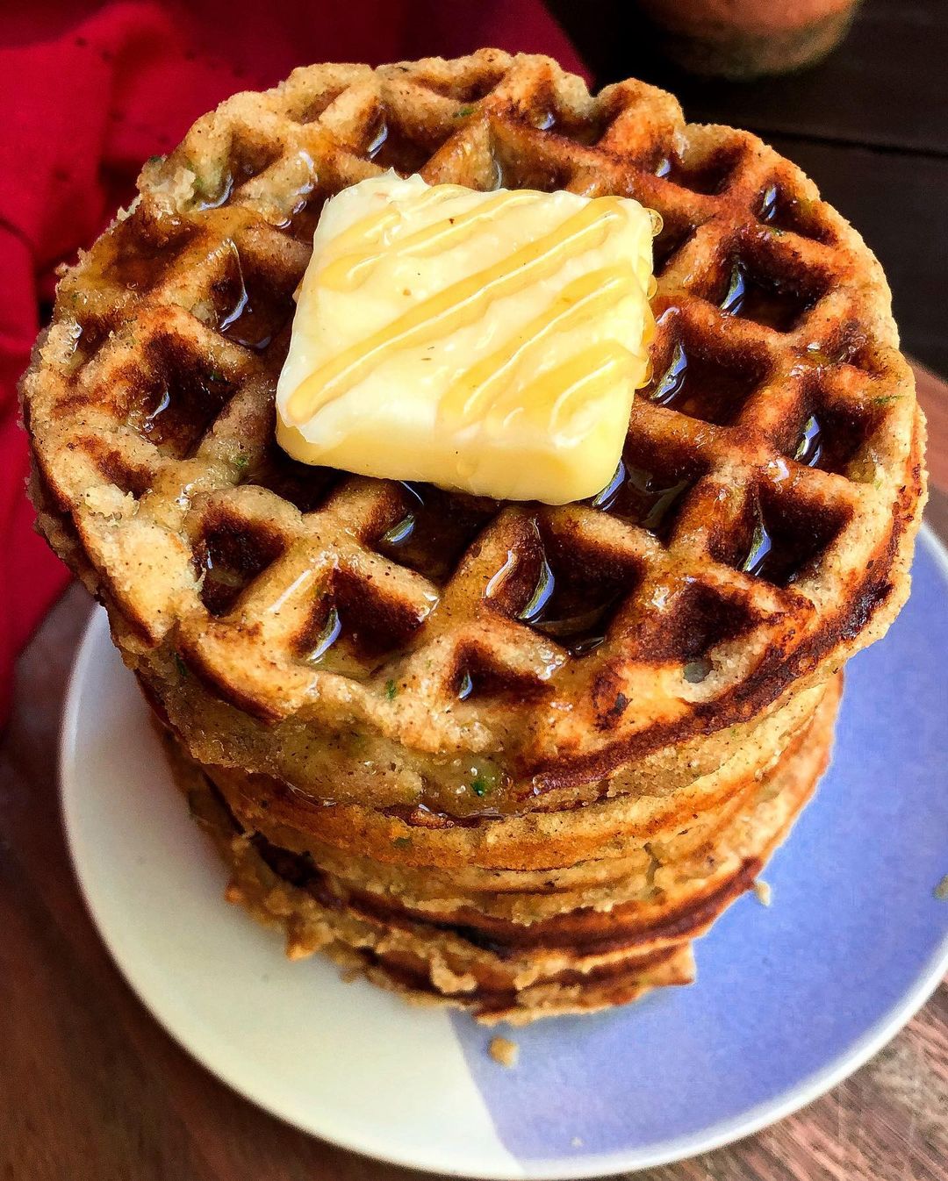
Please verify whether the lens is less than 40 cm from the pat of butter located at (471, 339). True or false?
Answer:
true
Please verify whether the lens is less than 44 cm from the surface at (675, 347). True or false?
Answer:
true
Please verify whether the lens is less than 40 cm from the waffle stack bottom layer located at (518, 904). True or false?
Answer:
true
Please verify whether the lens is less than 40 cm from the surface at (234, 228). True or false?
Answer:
true
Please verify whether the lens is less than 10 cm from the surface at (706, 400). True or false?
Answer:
false
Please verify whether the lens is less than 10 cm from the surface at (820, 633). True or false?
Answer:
false
